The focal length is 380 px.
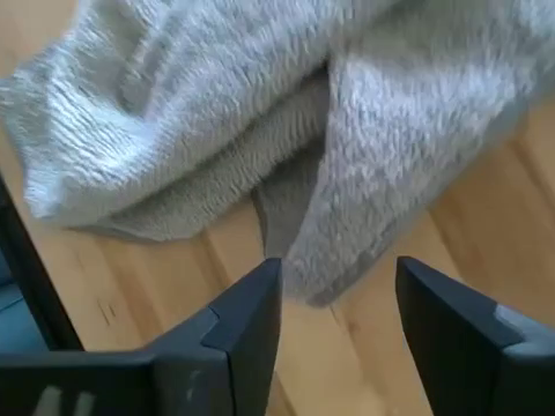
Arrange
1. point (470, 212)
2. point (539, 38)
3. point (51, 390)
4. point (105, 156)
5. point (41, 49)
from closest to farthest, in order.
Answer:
point (51, 390), point (539, 38), point (470, 212), point (105, 156), point (41, 49)

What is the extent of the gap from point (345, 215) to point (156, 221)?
9.2 centimetres

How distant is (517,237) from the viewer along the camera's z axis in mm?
127

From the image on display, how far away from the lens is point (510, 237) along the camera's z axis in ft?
0.418

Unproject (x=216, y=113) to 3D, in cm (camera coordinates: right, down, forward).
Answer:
(-2.0, -3.2, 12.9)

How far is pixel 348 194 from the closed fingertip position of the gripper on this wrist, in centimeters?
2.5

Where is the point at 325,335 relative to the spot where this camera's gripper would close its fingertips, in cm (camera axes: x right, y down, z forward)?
(0.1, 3.4, 4.7)

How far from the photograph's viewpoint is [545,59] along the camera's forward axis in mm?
110

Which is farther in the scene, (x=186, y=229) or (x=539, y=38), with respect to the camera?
(x=186, y=229)

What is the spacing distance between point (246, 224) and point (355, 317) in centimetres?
5.9

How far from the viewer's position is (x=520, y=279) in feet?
0.419

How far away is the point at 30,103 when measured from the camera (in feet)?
0.619

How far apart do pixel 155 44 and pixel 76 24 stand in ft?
0.126

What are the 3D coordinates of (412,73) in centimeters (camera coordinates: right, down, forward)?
(4.3, -4.3, 11.6)

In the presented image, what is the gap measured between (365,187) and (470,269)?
0.056 meters

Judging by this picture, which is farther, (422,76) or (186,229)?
(186,229)

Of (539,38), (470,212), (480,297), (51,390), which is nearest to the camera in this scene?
(51,390)

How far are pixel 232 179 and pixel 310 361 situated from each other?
83mm

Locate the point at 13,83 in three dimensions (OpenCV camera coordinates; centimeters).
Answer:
(-12.7, -6.0, 19.2)

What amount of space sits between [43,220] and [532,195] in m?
0.207

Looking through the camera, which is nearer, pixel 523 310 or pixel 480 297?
pixel 480 297

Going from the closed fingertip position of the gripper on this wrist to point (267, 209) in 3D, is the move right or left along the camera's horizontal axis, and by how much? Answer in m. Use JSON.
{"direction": "left", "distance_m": 0.023}

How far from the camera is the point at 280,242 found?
0.511 feet

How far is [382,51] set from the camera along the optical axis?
118mm

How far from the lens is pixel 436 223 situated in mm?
135

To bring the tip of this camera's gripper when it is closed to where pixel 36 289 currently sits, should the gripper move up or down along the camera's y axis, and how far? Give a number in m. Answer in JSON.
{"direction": "down", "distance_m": 0.024}

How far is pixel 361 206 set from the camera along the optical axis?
118 mm
